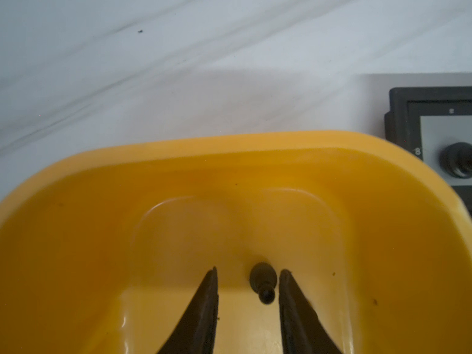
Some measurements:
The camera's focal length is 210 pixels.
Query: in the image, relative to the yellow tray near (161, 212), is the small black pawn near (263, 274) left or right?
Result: right
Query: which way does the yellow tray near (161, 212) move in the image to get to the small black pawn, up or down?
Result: down
